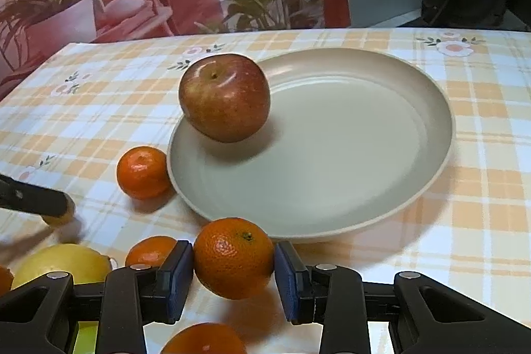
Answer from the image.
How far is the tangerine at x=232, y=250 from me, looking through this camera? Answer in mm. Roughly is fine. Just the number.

133

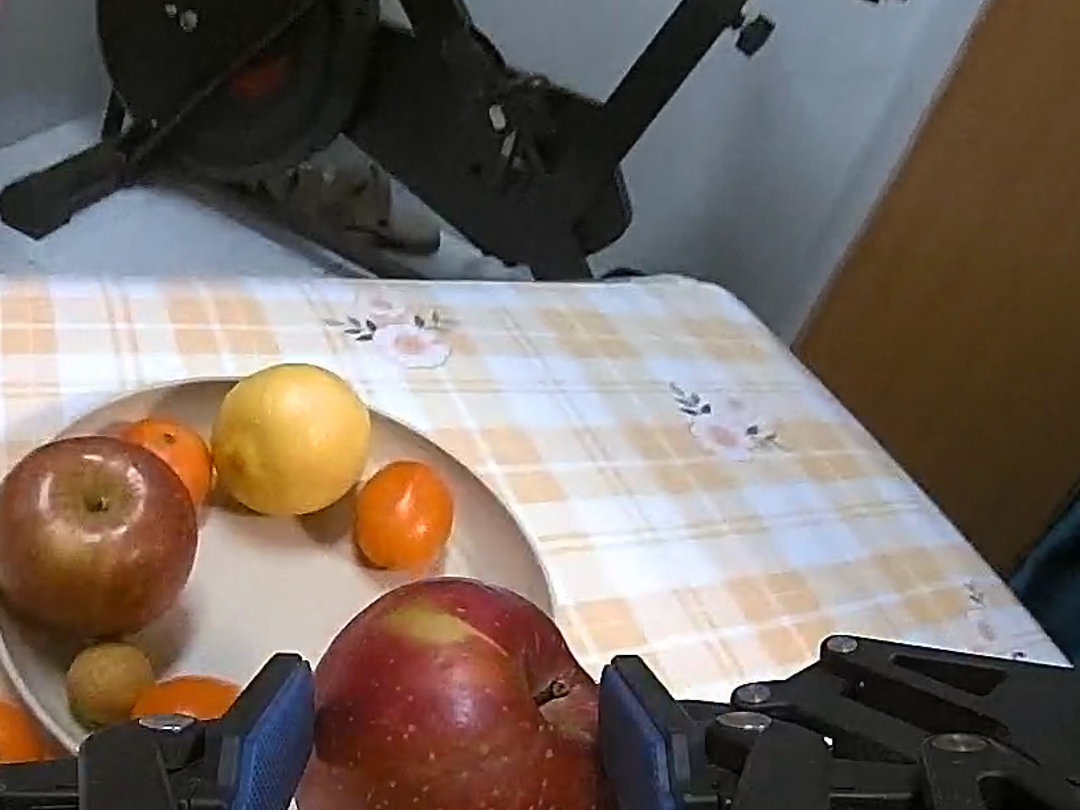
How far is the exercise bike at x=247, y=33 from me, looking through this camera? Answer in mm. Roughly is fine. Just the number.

1250

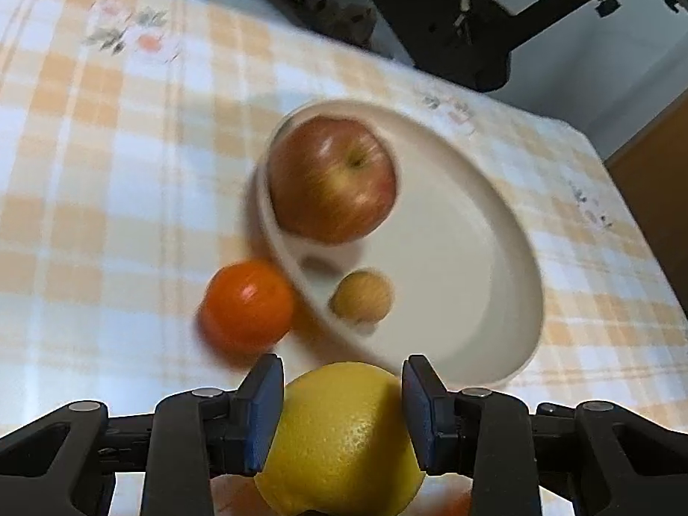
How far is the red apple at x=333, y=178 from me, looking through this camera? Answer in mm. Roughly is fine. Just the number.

254

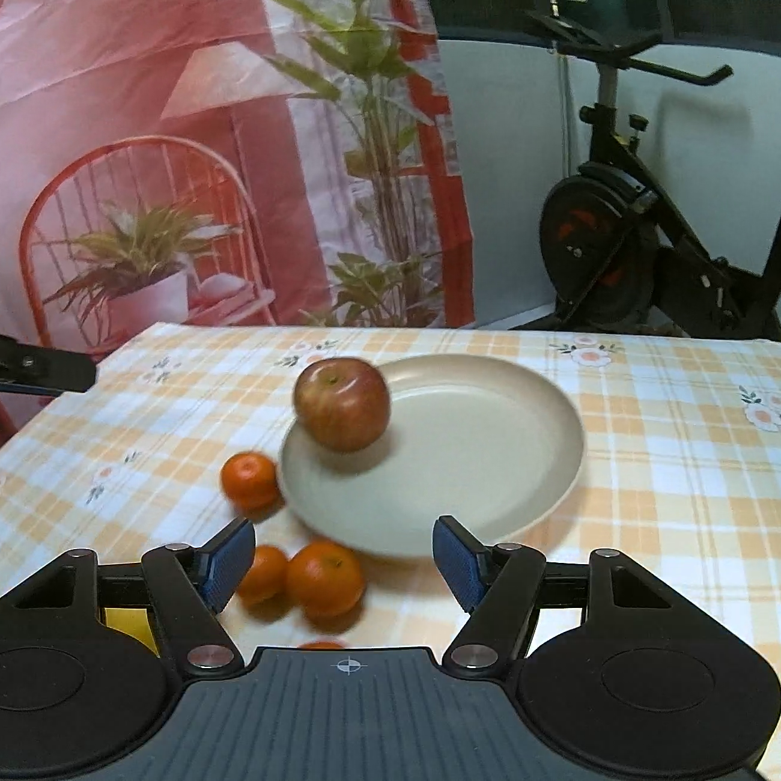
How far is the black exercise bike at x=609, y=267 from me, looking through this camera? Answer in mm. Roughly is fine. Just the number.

1064

